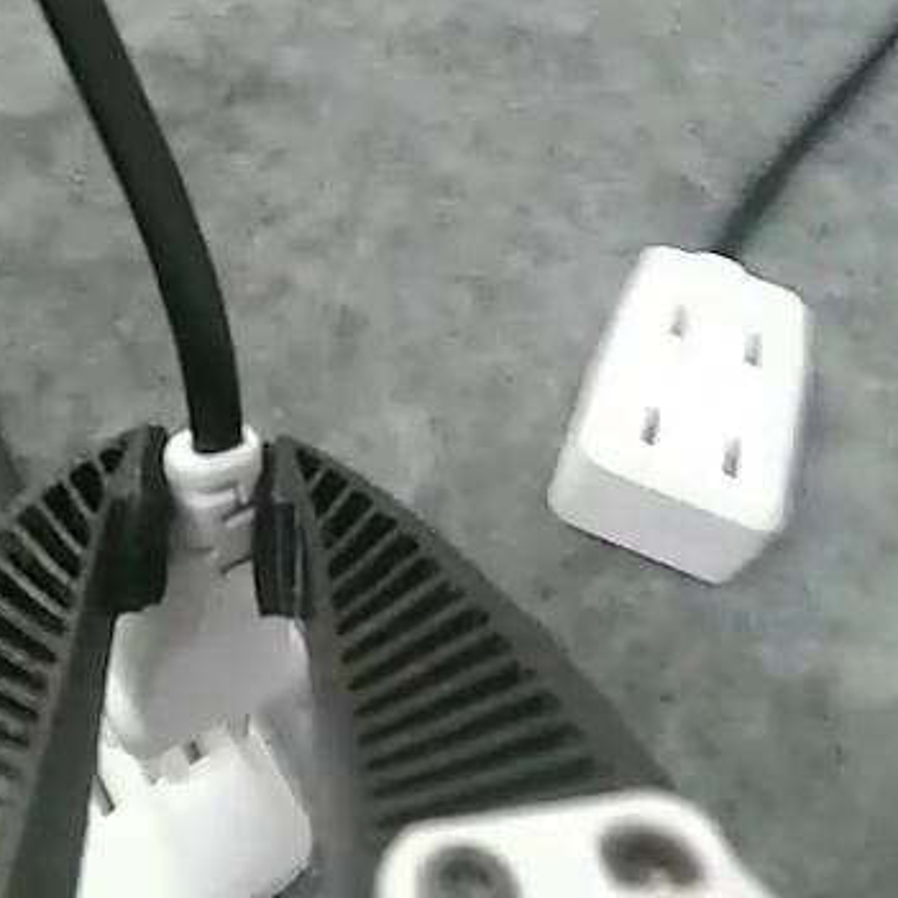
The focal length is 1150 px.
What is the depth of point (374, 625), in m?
0.100
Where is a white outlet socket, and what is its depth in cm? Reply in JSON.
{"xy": [686, 408], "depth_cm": 17.0}
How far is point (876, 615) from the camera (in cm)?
17.5
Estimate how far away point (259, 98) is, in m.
0.230
